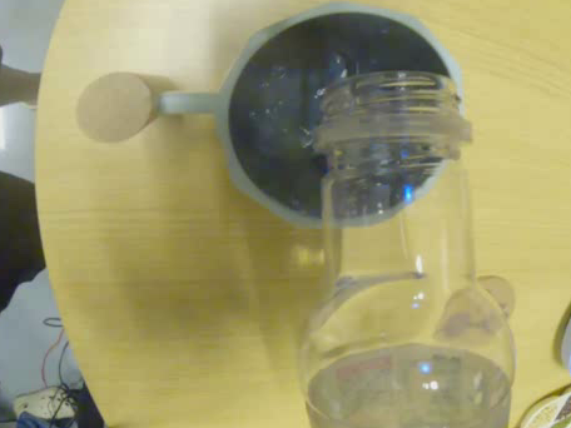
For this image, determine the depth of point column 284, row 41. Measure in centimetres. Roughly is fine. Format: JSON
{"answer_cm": 14}
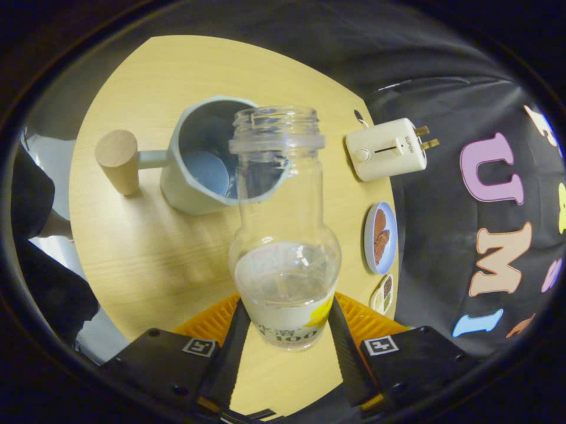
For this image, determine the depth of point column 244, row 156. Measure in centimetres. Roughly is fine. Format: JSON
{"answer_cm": 8}
